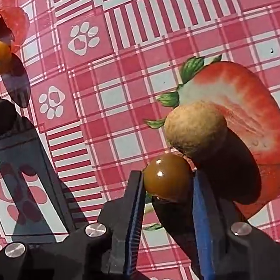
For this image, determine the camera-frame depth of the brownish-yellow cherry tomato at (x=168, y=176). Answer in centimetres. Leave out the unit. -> 11
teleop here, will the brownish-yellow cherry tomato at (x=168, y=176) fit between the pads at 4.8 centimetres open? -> Yes.
